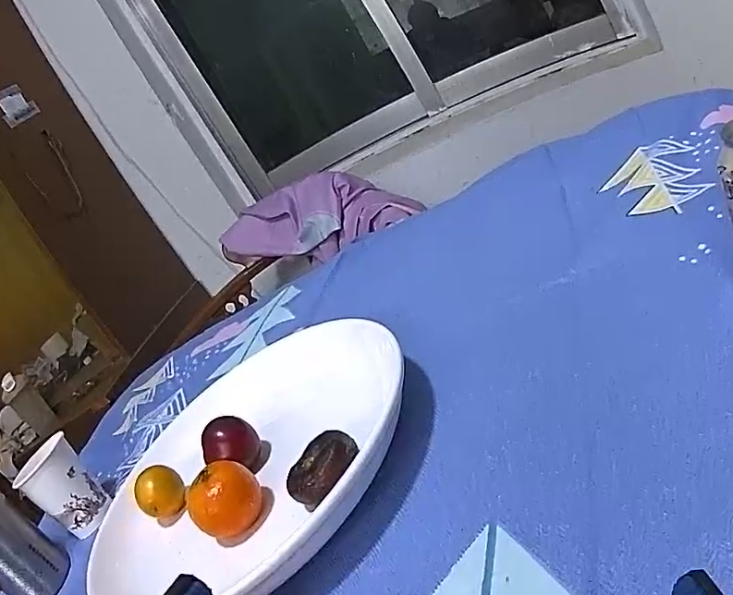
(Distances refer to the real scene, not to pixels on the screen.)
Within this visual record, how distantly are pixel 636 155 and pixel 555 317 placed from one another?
23.4 cm

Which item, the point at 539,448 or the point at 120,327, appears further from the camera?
the point at 120,327

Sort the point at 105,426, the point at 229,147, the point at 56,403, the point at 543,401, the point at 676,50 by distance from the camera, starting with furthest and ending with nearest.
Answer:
1. the point at 229,147
2. the point at 56,403
3. the point at 676,50
4. the point at 105,426
5. the point at 543,401

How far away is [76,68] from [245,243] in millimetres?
795

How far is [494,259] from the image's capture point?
44.0 cm

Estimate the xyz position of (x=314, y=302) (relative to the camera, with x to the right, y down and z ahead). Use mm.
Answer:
(-51, 4, 567)

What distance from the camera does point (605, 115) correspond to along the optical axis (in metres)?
1.257

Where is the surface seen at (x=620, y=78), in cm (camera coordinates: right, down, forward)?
(58.3, -56.0, 121.7)

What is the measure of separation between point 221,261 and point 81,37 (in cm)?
80.3

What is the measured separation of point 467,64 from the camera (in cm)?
139.8

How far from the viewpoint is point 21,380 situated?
4.205ft

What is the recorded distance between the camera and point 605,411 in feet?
0.791

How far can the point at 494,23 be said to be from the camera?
133.7cm

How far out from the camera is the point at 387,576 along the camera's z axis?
0.750 ft

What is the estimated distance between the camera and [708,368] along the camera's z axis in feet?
0.745

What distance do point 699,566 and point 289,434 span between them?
0.899 feet

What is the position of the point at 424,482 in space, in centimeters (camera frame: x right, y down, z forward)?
(2.8, 9.1, 26.9)

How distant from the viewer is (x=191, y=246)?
1607 mm

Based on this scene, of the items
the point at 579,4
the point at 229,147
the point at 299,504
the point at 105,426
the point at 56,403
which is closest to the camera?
the point at 299,504

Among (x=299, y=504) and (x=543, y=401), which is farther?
(x=299, y=504)

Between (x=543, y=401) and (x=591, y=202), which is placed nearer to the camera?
(x=543, y=401)

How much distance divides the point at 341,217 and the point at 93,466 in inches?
28.59

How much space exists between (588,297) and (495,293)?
3.11 inches
